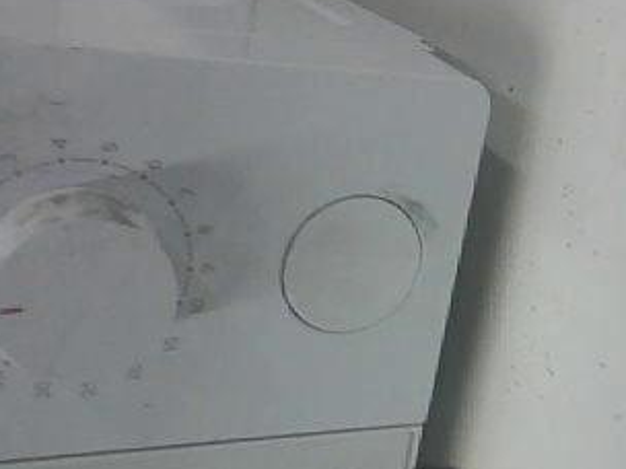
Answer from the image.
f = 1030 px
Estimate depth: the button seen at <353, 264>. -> 24 centimeters
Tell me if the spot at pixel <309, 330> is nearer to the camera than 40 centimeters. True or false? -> True
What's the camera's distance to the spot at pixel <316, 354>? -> 24 centimeters
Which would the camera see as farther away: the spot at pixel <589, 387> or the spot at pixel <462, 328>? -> The spot at pixel <462, 328>
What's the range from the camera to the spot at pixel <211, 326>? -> 23 centimeters
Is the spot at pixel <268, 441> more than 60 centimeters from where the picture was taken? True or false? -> False
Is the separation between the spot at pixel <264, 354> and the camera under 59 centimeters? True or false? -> True
